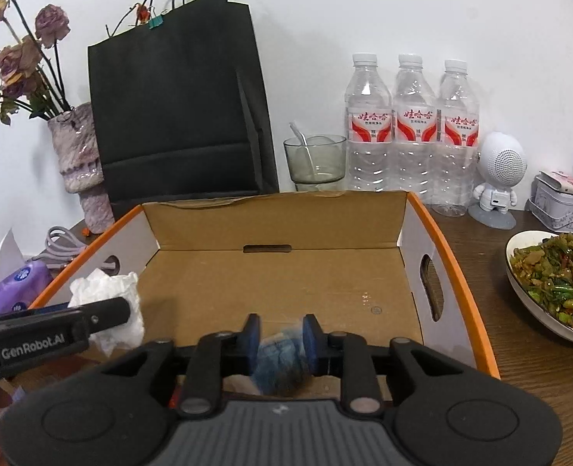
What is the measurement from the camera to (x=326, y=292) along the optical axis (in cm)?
26.9

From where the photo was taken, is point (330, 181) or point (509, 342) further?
point (330, 181)

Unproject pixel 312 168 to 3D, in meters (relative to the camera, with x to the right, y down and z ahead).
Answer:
(0.035, -0.089, 0.387)

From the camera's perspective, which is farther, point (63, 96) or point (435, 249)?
point (63, 96)

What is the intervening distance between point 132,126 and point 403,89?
374mm

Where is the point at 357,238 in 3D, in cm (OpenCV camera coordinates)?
(7.9, 0.6, 31.9)

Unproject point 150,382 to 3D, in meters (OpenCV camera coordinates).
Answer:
(-0.035, 0.037, 0.060)

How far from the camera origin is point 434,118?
0.319m

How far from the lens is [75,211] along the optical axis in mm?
605

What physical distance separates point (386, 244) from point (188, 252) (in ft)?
0.807

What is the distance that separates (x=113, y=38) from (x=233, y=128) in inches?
9.92

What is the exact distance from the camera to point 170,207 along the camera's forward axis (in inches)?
13.29

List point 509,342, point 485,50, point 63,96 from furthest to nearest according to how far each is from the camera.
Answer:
1. point 63,96
2. point 485,50
3. point 509,342

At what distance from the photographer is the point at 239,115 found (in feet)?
1.014

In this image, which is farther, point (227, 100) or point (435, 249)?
point (227, 100)

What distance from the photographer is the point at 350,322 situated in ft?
0.765

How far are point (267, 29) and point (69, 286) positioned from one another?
0.418 m

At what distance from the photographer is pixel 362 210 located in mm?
300

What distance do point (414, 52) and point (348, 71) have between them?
106mm

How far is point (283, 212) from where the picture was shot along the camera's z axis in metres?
0.316

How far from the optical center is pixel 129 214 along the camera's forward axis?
31.9cm

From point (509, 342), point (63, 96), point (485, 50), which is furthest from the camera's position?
point (63, 96)

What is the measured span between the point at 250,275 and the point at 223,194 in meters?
0.119
